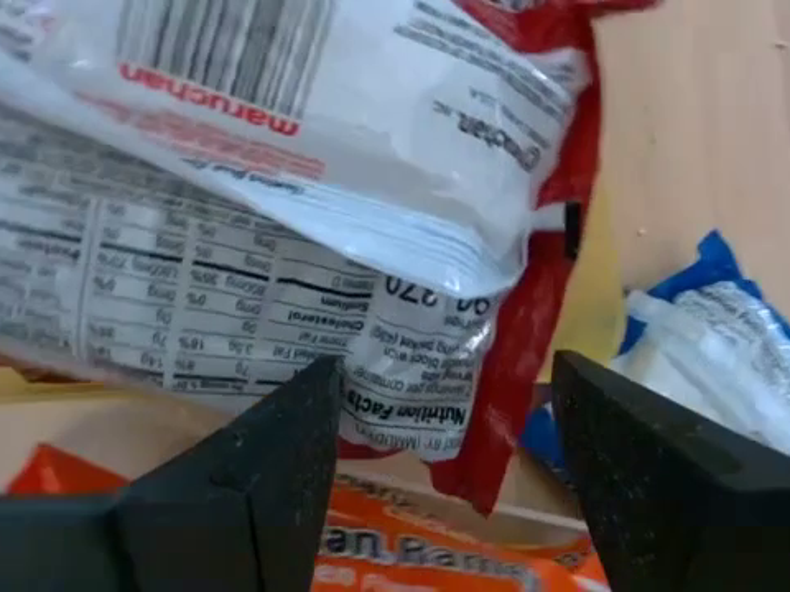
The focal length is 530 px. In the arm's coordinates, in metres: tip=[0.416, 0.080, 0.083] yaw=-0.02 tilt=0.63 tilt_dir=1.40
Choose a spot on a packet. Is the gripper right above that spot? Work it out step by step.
Packet: at (413, 556)
Where the gripper would land: (443, 384)
Offset right in the image ≈ -0.003 m
Offset up in the image ≈ -0.036 m
Image right, in the arm's axes = (cos(yaw), sin(yaw)) = (cos(-0.02), sin(-0.02)) = (1.000, -0.020)
Image up, in the arm's axes = (-sin(yaw), cos(yaw)) = (0.020, 1.000)
Move = offset right × image right + offset up × image up = -0.003 × (1.000, -0.020) + (-0.036) × (0.020, 1.000) = (-0.004, -0.036) m
Goal = tip + move = (0.416, 0.080) + (-0.004, -0.036) = (0.412, 0.044) m
Distance to move = √((-0.004)² + (-0.036)²) = 0.036 m
Lined up (within 0.02 m)? 0.036 ≥ 0.02, so no
